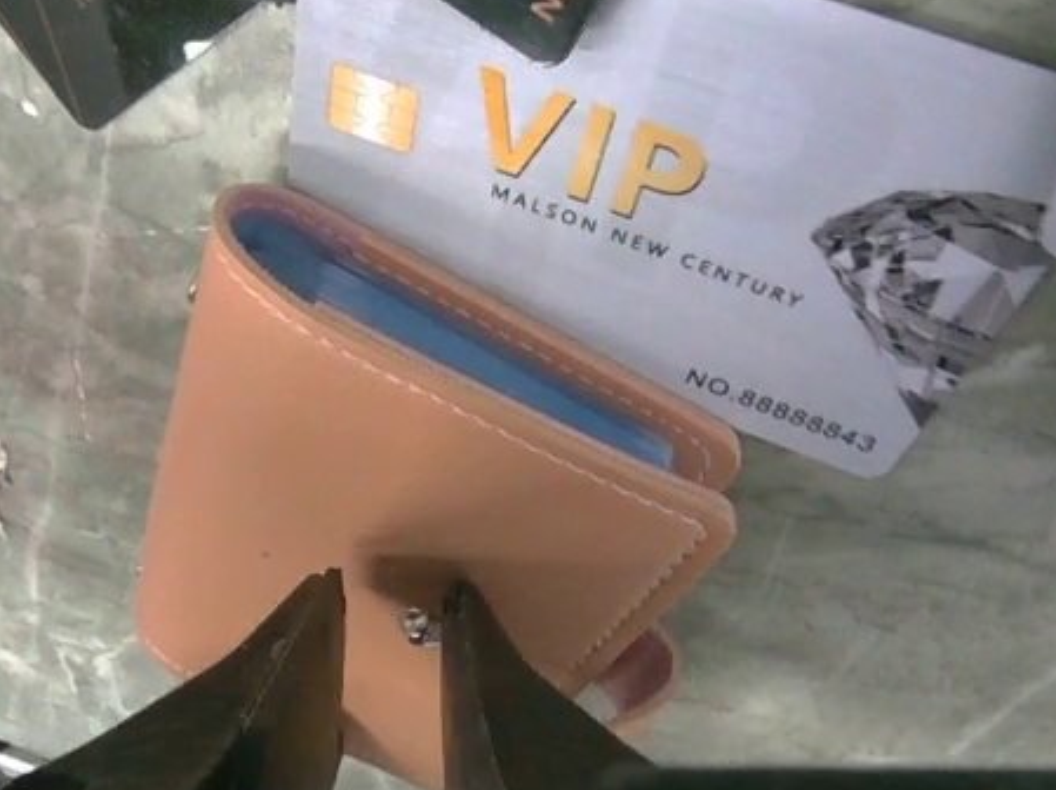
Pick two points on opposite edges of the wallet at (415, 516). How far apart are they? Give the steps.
Actual size ≈ 7.6 cm
Edge pixels: (173, 403), (657, 629)
Size in the image = √((657 − 173)² + (629 − 403)²) = 534 px
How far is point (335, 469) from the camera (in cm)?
13.9
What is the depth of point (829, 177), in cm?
10.6
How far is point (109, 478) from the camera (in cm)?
19.5
